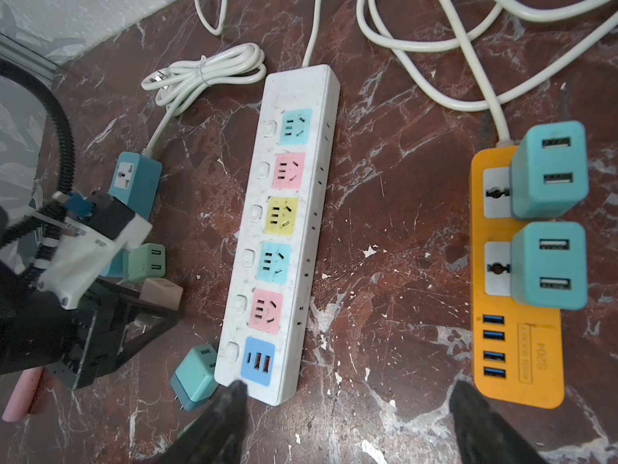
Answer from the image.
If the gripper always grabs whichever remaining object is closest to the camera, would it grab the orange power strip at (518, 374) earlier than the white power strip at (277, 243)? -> yes
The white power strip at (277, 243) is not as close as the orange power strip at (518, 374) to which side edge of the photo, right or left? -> right
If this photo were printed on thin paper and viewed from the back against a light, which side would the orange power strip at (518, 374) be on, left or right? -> left
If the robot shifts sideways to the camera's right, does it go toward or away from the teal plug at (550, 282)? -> toward
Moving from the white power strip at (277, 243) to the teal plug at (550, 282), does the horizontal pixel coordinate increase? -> yes
